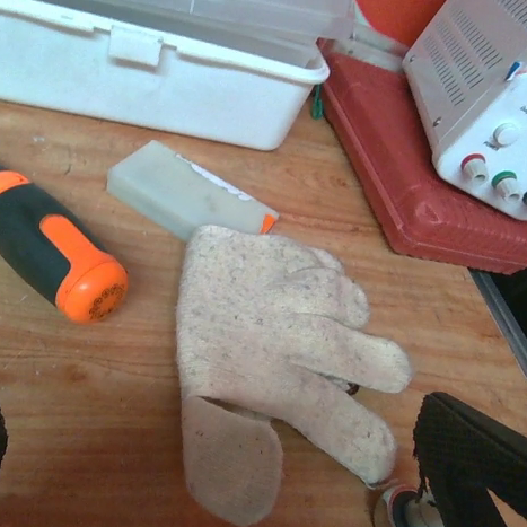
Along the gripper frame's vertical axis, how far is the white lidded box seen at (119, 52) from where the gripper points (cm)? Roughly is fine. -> 7cm up
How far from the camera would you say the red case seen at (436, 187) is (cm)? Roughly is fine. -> 30cm
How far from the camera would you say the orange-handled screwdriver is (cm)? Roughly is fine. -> 19cm
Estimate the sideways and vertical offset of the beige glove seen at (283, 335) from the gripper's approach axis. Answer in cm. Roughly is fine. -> 3cm right, then 5cm down
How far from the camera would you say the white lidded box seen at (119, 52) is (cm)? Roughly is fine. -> 27cm
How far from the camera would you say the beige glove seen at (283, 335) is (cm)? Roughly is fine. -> 21cm
